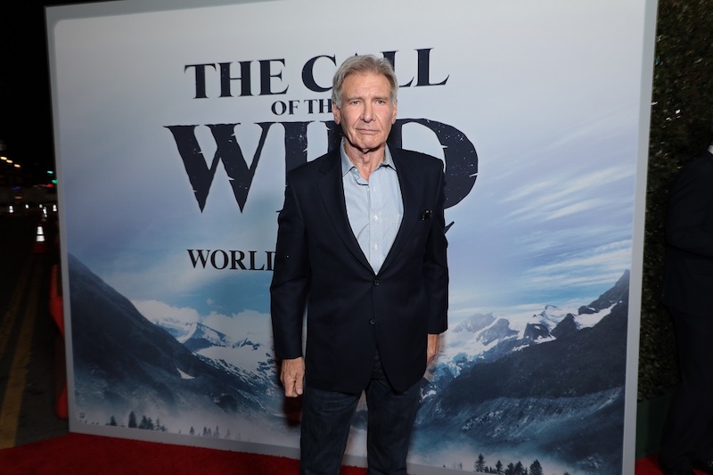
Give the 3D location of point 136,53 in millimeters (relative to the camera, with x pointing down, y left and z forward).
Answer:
(-1011, 1210, 3150)

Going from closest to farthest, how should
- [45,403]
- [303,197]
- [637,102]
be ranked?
[303,197]
[637,102]
[45,403]

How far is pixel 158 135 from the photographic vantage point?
317 cm

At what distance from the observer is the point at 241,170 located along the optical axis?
3037 mm

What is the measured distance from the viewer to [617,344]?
270 centimetres

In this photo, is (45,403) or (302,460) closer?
(302,460)

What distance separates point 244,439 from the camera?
3.23 meters

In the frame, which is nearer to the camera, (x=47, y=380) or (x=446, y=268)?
(x=446, y=268)

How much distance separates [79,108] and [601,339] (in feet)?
10.1

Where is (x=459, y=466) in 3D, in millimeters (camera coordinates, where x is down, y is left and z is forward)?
(1188, -534, 2965)

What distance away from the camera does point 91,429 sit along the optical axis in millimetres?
3486

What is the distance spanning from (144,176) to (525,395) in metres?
2.35

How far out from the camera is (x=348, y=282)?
2.00 m

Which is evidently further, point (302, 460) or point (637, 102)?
point (637, 102)

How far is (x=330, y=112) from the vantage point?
289cm

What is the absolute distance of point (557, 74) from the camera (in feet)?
8.63

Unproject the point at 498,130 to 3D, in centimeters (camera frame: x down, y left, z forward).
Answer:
(-51, -67, 271)

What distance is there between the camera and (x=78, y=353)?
348 centimetres

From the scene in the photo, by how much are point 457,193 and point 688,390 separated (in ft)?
4.86

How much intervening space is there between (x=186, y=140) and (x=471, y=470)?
231 centimetres

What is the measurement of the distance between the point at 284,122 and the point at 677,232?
6.46 feet

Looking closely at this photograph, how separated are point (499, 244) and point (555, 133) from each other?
0.58 m

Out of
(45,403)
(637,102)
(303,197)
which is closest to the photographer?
(303,197)
